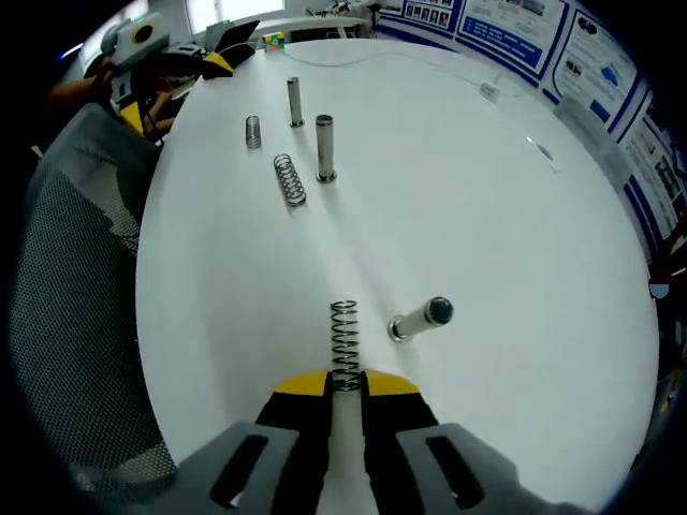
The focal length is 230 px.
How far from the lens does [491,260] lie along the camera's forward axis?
15.3 cm

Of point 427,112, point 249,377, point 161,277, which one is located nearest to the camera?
point 249,377

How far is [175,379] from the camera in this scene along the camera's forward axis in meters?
0.107

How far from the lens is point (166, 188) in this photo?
0.171 meters

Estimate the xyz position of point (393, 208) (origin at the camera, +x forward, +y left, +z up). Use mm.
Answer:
(166, -35, 43)

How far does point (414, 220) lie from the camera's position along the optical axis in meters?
0.163

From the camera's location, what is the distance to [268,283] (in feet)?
0.455

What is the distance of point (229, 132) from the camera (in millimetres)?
205

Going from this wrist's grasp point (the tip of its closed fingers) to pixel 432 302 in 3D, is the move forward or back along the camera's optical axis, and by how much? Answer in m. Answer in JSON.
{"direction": "back", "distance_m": 0.045}

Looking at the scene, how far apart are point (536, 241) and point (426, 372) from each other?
0.557 feet

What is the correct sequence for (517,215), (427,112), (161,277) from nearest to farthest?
(161,277) → (517,215) → (427,112)

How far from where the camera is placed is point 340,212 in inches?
6.38

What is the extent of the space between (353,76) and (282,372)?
1.345 feet

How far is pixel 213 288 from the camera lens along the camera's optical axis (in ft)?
0.443

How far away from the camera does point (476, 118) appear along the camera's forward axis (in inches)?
9.85

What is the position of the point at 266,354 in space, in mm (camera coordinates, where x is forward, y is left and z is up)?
(121, 48, -54)

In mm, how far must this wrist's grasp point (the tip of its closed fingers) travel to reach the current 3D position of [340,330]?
24

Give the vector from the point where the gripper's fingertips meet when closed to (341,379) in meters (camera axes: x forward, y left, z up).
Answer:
(-0.008, 0.007, -0.003)

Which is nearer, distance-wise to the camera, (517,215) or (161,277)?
(161,277)

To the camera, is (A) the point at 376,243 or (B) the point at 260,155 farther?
(B) the point at 260,155

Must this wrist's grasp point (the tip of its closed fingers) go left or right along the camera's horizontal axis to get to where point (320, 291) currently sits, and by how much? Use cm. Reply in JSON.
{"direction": "left", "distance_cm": 2.1}

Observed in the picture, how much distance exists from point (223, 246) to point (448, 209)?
178 millimetres

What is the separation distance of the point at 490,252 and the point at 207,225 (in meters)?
0.227

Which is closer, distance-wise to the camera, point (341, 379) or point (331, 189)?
point (341, 379)

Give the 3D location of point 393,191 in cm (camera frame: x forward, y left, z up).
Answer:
(17.3, -3.7, 5.9)

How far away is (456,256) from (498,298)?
0.154 ft

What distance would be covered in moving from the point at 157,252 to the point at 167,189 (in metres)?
0.077
